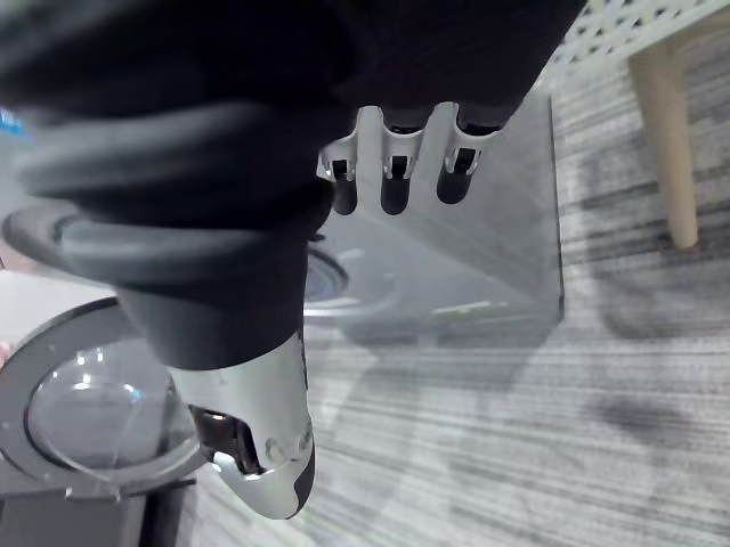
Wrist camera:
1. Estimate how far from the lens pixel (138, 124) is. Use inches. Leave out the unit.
1.8
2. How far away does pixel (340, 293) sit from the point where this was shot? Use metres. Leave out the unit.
0.522
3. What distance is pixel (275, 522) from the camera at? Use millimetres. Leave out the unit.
924
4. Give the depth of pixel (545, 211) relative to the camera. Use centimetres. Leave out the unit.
52.7
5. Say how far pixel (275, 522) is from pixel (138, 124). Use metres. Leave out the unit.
1.113
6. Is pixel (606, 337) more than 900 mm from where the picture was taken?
nope
